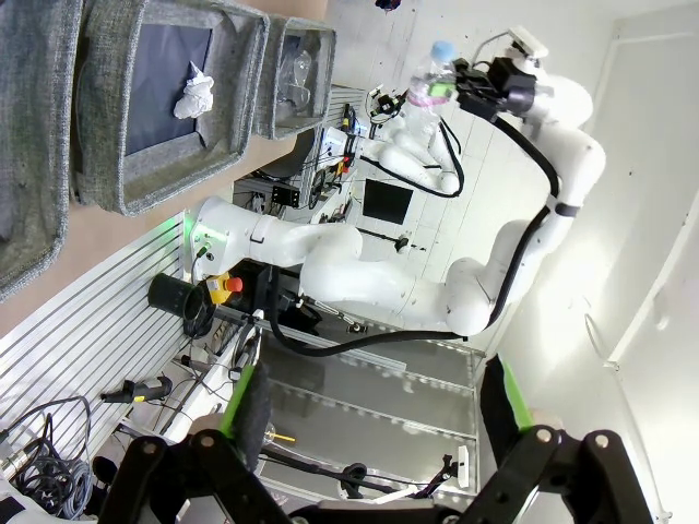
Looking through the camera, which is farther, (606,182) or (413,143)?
(606,182)

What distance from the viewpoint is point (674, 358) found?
1.386 metres

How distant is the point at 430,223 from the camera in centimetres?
365.5

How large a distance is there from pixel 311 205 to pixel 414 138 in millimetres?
652

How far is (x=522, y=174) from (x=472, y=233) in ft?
2.410

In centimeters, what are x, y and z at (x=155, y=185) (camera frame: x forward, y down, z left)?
(42.4, -9.9, 23.6)

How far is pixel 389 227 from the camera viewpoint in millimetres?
3476

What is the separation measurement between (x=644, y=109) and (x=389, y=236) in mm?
2343

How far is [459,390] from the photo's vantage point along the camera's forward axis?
11.850ft

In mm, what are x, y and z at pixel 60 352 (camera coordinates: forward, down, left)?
(514, 137, 482)

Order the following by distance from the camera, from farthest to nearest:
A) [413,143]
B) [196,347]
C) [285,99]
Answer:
[413,143] > [196,347] > [285,99]

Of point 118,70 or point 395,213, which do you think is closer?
point 118,70

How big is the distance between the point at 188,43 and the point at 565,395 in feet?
9.122

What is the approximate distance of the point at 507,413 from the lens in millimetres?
109

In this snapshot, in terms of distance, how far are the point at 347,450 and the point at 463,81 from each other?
271.4cm

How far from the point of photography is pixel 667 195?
1.703m

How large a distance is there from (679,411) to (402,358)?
2822 millimetres

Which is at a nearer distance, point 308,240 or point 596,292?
point 308,240

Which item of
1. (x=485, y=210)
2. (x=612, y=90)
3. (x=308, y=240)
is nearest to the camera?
(x=308, y=240)

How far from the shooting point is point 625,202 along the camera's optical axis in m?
2.184

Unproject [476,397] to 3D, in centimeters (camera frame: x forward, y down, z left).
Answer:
(356.1, 124.8, -118.2)

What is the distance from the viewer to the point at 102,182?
306 millimetres

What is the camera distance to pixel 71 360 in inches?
21.63
